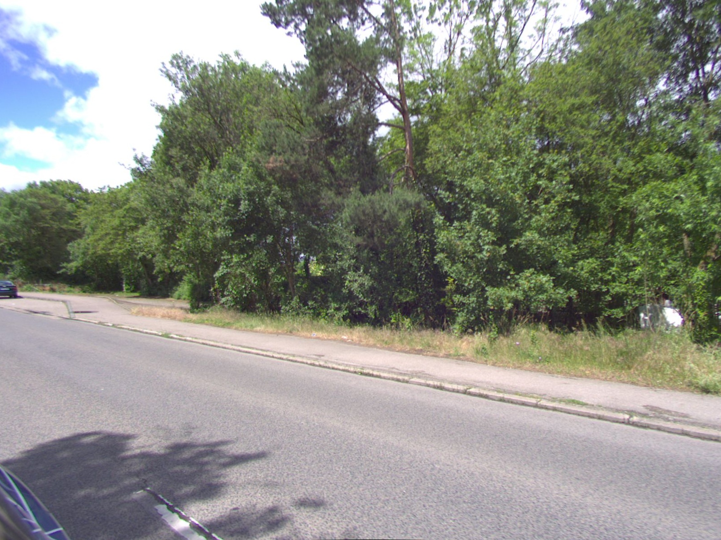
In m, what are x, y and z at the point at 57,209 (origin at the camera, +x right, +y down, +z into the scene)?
(-36.07, -7.11, 54.80)

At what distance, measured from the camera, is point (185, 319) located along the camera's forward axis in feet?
54.9

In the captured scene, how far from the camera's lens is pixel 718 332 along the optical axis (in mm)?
7779

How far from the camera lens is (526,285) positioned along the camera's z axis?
31.6 ft

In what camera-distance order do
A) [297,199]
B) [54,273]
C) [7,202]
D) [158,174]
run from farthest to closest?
1. [54,273]
2. [7,202]
3. [158,174]
4. [297,199]

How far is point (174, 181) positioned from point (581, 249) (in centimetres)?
1535

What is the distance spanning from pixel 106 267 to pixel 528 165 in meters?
54.6

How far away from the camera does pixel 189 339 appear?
11.7 m

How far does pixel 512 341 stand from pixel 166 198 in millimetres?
17672

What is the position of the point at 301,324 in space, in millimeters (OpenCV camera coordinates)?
(-1689, 1525, 13040)

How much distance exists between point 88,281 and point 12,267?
291 inches

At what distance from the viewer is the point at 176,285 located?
131 ft

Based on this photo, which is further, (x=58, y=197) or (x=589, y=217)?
(x=58, y=197)

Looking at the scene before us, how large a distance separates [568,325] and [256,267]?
41.3 ft

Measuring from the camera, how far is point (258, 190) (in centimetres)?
1323

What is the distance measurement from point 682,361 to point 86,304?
28.4 meters

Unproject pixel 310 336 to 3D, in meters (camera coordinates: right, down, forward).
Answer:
(-1.30, 1.69, 11.82)

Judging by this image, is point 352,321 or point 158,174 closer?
point 352,321

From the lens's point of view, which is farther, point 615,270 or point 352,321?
point 352,321

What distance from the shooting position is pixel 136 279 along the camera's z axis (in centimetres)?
5022

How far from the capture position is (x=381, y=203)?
10055mm

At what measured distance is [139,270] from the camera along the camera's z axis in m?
50.6

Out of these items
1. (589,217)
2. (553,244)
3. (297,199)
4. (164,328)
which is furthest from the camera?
(297,199)
